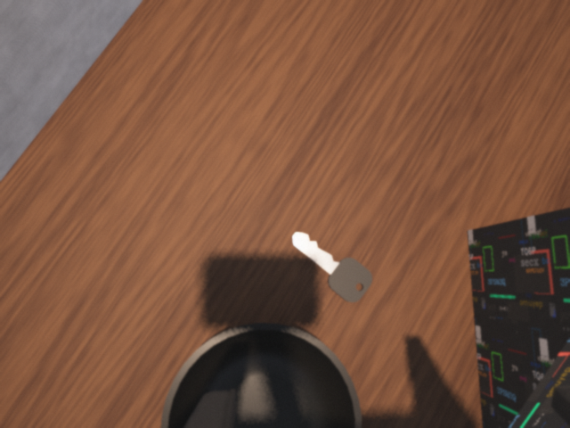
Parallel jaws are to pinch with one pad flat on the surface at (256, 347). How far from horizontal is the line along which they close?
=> 45 deg
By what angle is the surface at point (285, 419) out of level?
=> 0 deg
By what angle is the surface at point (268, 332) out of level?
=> 66 deg
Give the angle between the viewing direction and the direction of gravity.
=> 10 deg
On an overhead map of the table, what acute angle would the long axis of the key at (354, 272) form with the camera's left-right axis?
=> 39 deg
